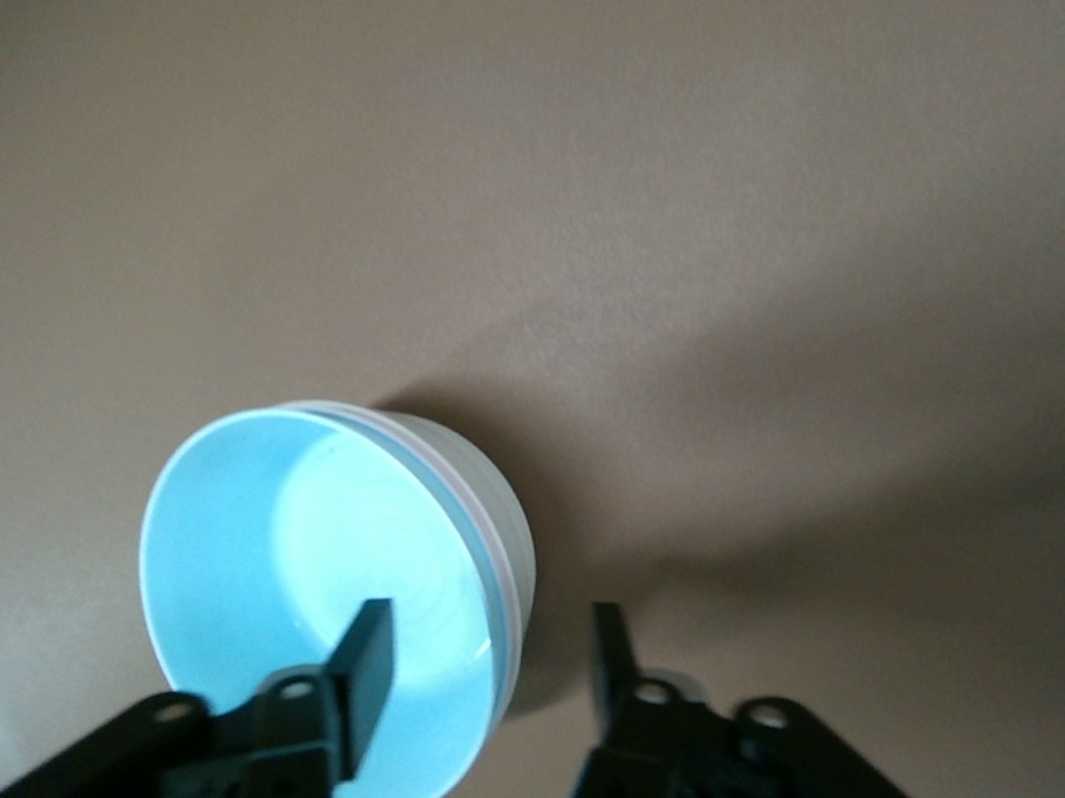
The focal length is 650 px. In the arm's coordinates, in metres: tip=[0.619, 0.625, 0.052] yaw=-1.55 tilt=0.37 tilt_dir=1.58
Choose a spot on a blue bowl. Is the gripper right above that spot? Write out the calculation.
Blue bowl: pixel (300, 582)
Where the gripper would land: (495, 633)
Offset right in the picture: about -0.092 m
Offset up in the picture: about -0.012 m (measured parallel to the ground, though from here the point appears above the landing spot)
Picture right, in the arm's axes = (cos(yaw), sin(yaw)) = (cos(-1.55), sin(-1.55)) = (0.021, -1.000)
Picture up, in the arm's axes = (-sin(yaw), cos(yaw)) = (1.000, 0.021)
Move = offset right * picture right + offset up * picture up = -0.092 * (0.021, -1.000) + (-0.012) * (1.000, 0.021) = (-0.014, 0.092) m
Goal = tip + move = (0.619, 0.625) + (-0.014, 0.092) = (0.605, 0.717) m
Distance to move = sqrt((-0.014)^2 + 0.092^2) = 0.093 m
Lined up (within 0.02 m)? 0.093 >= 0.02, so no
